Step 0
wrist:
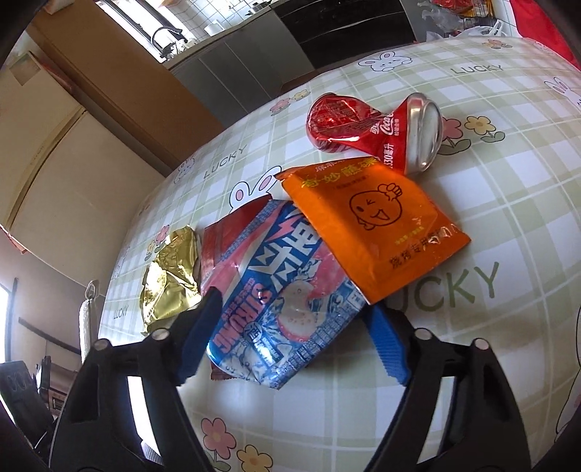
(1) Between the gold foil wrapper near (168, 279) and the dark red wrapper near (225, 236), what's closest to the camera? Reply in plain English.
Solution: Of the two, the gold foil wrapper near (168, 279) and the dark red wrapper near (225, 236), the one nearest the camera is the dark red wrapper.
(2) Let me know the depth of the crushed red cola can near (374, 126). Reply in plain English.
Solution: From where the picture was taken, the crushed red cola can near (374, 126) is about 11 centimeters away.
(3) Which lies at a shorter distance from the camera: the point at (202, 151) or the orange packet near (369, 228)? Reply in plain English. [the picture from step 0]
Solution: Out of the point at (202, 151) and the orange packet near (369, 228), closest to the camera is the orange packet near (369, 228).
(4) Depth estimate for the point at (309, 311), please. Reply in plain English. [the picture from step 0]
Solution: Along the camera's viewing axis, the point at (309, 311) is 11 centimeters out.
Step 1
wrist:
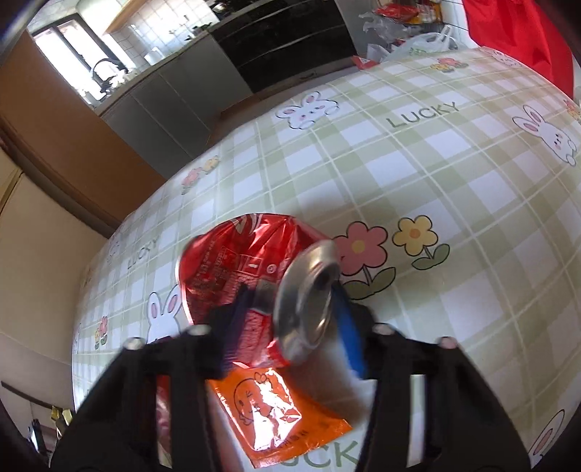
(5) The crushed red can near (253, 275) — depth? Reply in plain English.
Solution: The camera sees the crushed red can near (253, 275) at a depth of 13 centimeters.
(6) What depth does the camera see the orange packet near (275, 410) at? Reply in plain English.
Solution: As far as I can tell, the orange packet near (275, 410) is 10 centimeters from the camera.
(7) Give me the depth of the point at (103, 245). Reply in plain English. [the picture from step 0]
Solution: Seen from the camera, the point at (103, 245) lies at a depth of 49 centimeters.
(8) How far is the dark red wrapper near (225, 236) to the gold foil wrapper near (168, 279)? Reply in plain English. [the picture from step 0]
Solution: Measured in 3D, the distance from the dark red wrapper near (225, 236) to the gold foil wrapper near (168, 279) is 9 centimeters.
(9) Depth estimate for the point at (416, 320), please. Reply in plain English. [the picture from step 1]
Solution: The distance between the lens and the point at (416, 320) is 11 centimeters.
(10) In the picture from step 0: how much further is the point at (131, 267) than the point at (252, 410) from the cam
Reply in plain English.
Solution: Behind the point at (252, 410), at a greater camera distance, sits the point at (131, 267), by 25 centimeters.
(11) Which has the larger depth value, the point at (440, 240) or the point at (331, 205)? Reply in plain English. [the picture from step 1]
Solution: Ranking the point at (440, 240) and the point at (331, 205) by depth, the farther comes out as the point at (331, 205).
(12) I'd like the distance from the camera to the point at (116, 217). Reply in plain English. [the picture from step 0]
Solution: The range from the camera to the point at (116, 217) is 53 centimeters.
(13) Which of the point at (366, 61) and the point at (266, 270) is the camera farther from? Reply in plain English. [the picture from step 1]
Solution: Checking the point at (366, 61) against the point at (266, 270), the farther from the camera turns out to be the point at (366, 61).
